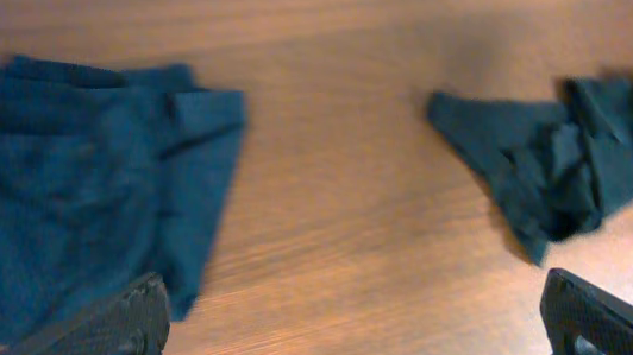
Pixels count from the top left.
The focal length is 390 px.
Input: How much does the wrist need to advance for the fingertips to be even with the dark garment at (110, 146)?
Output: 0.236 meters
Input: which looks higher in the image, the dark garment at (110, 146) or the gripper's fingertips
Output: The dark garment at (110, 146)
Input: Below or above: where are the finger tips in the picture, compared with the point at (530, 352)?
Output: Above
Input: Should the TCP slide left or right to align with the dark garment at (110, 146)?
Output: Left
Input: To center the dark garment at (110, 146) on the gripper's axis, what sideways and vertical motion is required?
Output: 0.219 meters to the left, 0.070 meters down
